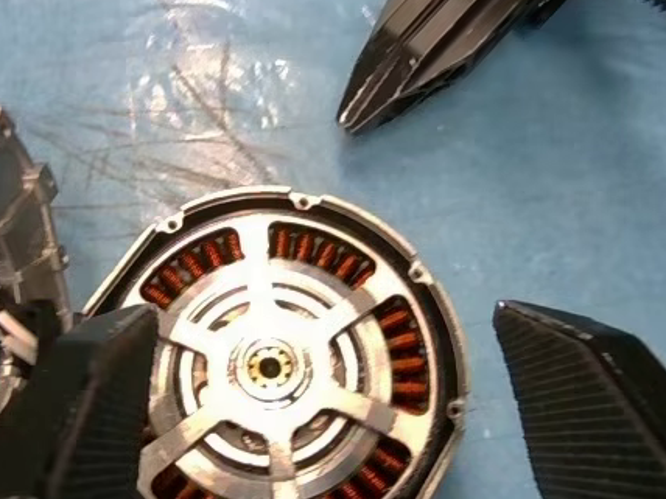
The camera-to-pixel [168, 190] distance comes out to 19 centimeters.
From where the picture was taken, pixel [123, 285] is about 14 centimeters away.
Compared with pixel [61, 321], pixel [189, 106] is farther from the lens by 8 centimeters.
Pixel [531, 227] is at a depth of 20 centimeters.
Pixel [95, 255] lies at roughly 18 centimeters from the camera.
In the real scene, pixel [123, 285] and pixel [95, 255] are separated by 5 centimeters, point to point.
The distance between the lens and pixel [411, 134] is 21 centimeters.
